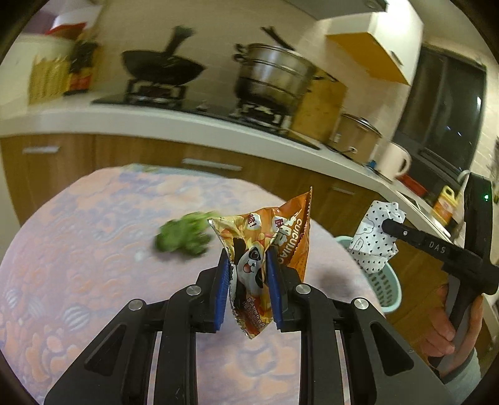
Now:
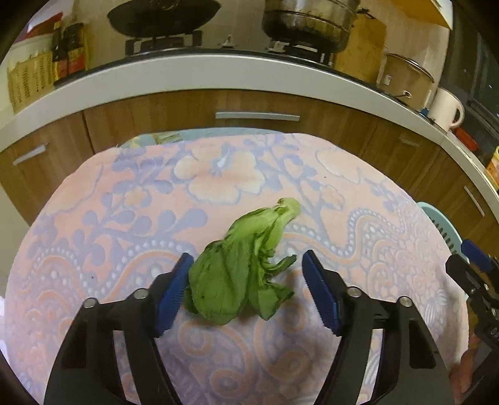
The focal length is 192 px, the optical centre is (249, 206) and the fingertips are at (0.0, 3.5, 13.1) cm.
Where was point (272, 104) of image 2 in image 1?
[223, 157]
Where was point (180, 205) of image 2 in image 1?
[157, 206]
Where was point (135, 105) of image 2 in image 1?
[133, 142]
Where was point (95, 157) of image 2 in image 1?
[104, 170]
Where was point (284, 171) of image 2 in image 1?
[219, 199]
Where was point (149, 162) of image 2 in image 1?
[141, 181]
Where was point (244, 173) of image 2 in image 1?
[194, 197]
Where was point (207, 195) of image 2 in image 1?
[172, 204]
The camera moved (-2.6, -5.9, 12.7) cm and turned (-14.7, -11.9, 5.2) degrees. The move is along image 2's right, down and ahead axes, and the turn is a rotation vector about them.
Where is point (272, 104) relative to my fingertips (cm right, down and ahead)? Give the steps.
Match in image 1: (223, 157)
Lens distortion: too large to triangulate
Depth ≈ 28.0 cm
Right of the camera ≈ 3.7 cm
Down from the camera ≈ -16.8 cm
Offset = (right, down, depth) - fingertips = (3.7, -16.8, 28.0) - (0.0, 3.5, 13.1) = (3.7, -20.3, 14.9) cm
Between the fingers? no
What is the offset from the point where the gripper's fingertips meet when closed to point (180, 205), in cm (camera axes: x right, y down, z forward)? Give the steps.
Match in image 1: (157, 206)
Lens distortion: small
With the camera's turn undone = (157, 206) rotated by (14.7, 11.9, -5.2) degrees = (199, 164)
Shift in y = 164 - 205 = -41 px
Pixels from centre = 164 - 206 = -42 px
Depth = (focal length · move down - pixels from centre · move ahead) / shift = (192 · (-5.9) - (-42) · 12.7) / (-41) = (-1132.8 - (-533.4)) / (-41) = -599.4 / (-41) = 14.6 cm
Right of the camera ≈ -5.5 cm
Down from the camera ≈ -0.1 cm
Offset = (right, down, depth) - fingertips = (-5.5, -0.1, 14.6) - (0.0, 3.5, 13.1) = (-5.5, -3.6, 1.5) cm
Between the fingers? no
